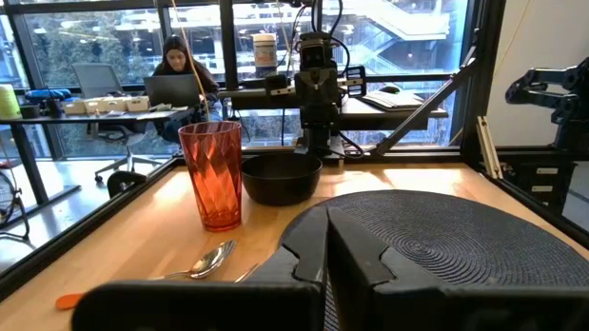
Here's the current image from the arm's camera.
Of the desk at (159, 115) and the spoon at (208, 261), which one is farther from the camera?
desk
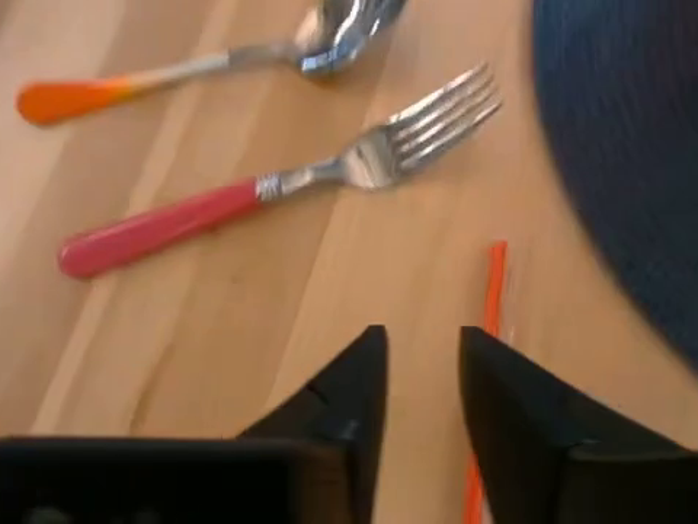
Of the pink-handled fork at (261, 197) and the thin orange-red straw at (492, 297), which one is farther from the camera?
pink-handled fork
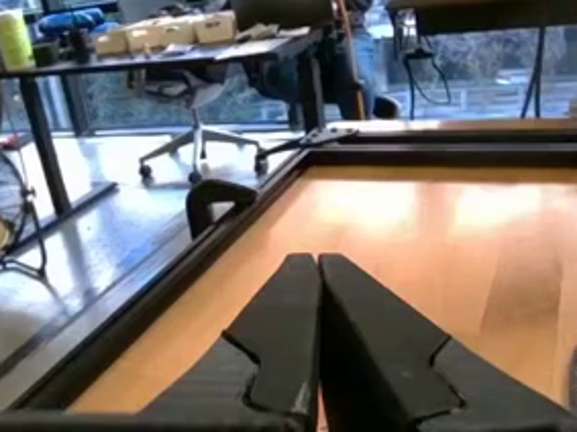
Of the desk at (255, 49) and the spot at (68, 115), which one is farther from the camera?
spot at (68, 115)
